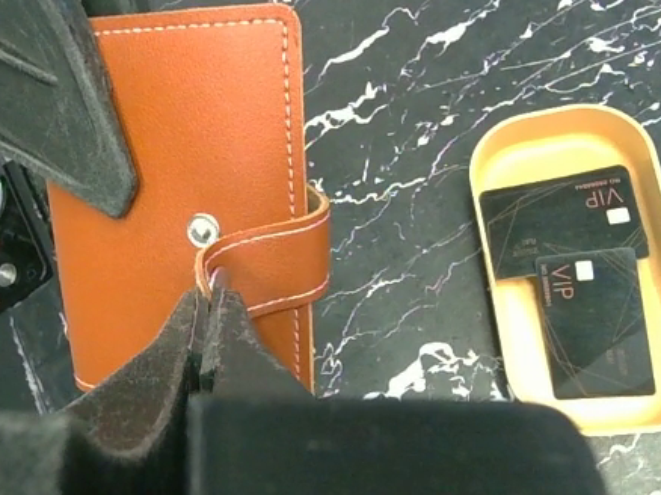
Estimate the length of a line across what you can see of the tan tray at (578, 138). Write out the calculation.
True size ≈ 19.2 cm
Edge pixels: (558, 109), (623, 432)
Apparent size = √((623 - 558)² + (432 - 109)²) = 329 px
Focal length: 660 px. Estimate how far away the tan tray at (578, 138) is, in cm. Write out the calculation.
Distance = focal length · true size / apparent size = 660 · 19.2 / 329 = 38.5 cm
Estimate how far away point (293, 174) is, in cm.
15.3
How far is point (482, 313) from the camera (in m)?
0.420
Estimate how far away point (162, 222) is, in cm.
16.6
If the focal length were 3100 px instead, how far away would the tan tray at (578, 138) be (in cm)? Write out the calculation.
Distance = focal length · true size / apparent size = 3100 · 19.2 / 329 = 180.9 cm
